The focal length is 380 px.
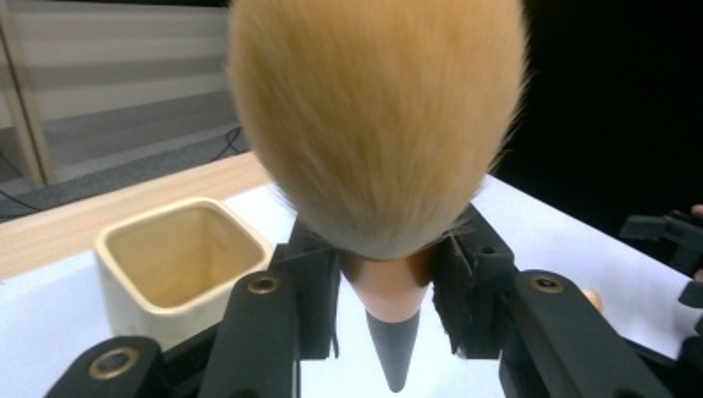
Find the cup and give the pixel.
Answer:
[171, 259]

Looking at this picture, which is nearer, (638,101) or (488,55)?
(488,55)

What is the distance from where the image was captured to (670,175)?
938 millimetres

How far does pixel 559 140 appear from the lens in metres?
1.068

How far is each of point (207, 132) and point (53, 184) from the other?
0.692m

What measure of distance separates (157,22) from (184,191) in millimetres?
1169

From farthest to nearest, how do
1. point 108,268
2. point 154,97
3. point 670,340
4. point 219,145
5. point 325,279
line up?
point 219,145 > point 154,97 > point 670,340 > point 108,268 > point 325,279

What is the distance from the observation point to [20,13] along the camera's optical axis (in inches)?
40.51

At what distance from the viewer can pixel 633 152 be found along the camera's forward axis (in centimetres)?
97.3

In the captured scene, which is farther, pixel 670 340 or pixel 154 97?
pixel 154 97

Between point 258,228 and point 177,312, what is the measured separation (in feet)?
0.744

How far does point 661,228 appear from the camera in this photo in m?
0.393

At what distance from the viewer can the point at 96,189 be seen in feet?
4.445

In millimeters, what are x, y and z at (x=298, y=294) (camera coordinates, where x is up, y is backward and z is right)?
(-19, -77, -11)

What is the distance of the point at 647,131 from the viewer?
941 millimetres

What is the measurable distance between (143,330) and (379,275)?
0.540ft

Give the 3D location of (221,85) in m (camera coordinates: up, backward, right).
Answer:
(0.514, -1.717, -0.589)

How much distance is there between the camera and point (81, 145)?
1530 millimetres
